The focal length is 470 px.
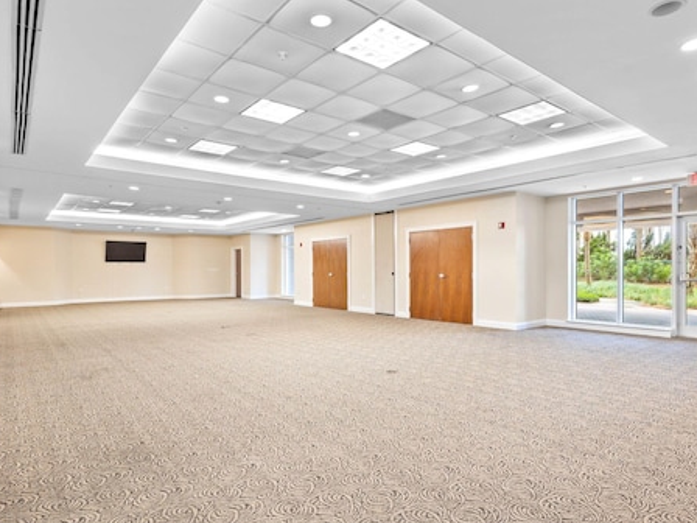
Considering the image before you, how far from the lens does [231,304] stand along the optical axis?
15419 mm

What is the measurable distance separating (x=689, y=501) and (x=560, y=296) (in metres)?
7.53

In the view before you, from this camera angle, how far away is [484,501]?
2386mm

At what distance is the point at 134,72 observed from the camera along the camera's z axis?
3860mm

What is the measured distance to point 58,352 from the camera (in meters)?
6.81

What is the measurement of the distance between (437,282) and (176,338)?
5.65 metres

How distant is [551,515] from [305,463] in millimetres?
1427

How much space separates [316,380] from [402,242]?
6.86m

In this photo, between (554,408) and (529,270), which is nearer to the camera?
(554,408)

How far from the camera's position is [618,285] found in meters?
8.77

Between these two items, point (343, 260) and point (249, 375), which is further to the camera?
point (343, 260)

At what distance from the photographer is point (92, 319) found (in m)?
11.1

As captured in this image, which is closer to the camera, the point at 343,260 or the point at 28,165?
the point at 28,165

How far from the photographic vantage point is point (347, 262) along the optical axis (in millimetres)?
13268

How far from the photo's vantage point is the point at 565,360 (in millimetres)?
6023

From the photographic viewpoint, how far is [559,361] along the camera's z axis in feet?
19.5

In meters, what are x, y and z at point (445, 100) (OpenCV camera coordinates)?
(1.06, -1.75, 5.18)

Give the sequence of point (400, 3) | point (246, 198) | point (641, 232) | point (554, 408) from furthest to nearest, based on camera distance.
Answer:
point (246, 198) > point (641, 232) > point (554, 408) > point (400, 3)

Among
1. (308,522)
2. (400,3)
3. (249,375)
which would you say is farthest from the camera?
(249,375)

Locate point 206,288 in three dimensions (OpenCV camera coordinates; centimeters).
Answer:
(-576, 113, 1893)

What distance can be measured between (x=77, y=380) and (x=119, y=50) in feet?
11.5

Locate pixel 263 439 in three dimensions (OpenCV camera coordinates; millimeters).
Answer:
(-608, 1280, 3306)

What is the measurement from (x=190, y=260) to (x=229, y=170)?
10822mm
